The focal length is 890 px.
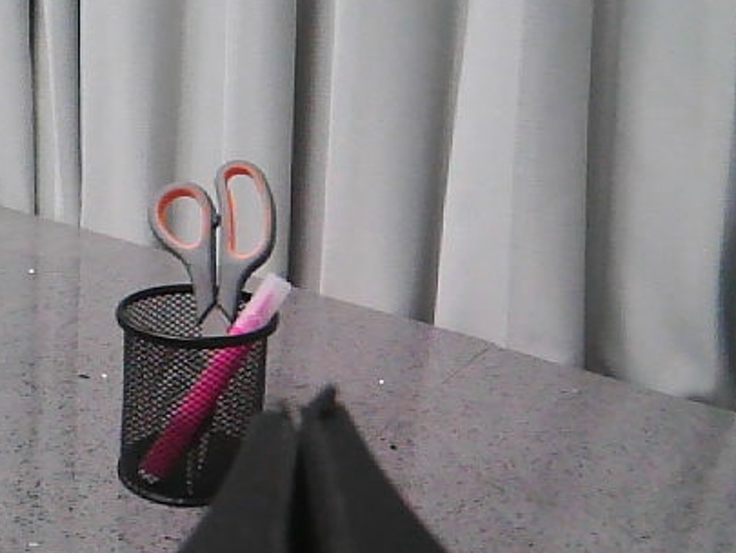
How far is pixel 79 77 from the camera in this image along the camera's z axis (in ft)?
3.048

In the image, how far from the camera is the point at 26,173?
99.6cm

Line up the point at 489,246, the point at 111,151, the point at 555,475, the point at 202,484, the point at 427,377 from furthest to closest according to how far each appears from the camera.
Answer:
the point at 111,151
the point at 489,246
the point at 427,377
the point at 555,475
the point at 202,484

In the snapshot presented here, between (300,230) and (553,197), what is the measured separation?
26.6 centimetres

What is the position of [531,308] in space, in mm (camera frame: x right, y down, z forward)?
(132, 25, 735)

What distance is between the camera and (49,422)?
550 millimetres

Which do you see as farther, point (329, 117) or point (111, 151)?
point (111, 151)

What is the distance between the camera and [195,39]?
87.2 cm

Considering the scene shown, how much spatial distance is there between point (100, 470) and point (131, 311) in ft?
0.304

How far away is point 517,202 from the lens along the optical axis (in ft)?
2.333

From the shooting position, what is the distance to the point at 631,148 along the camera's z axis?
2.231 ft

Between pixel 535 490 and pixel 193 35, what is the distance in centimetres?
56.4

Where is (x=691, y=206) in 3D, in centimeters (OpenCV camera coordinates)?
(23.3, -5.1, 66.3)

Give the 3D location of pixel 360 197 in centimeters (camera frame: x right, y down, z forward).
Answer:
(-0.7, -7.1, 80.1)

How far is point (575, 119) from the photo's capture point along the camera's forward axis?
69.6 centimetres

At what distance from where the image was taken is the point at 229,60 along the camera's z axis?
829 mm

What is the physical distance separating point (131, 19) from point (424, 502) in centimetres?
58.4

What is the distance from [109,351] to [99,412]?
9.9cm

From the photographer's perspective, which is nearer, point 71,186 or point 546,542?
point 546,542

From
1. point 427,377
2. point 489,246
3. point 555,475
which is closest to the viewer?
point 555,475

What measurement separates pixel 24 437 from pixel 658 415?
43.2 cm

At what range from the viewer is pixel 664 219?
0.681m
